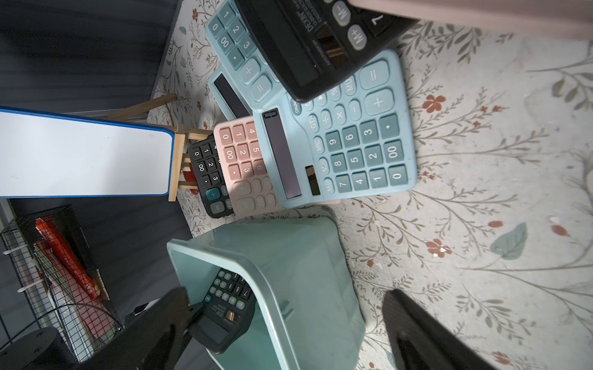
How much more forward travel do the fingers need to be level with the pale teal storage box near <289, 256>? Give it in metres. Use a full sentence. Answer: Looking down the gripper's axis, the fingertips are behind the pale teal storage box near <289, 256> by 0.088 metres.
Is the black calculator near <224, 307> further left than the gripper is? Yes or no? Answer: Yes.
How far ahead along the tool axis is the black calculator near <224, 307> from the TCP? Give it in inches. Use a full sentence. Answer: The fingertips would draw level with the black calculator near <224, 307> after a forward move of 6.0 inches.
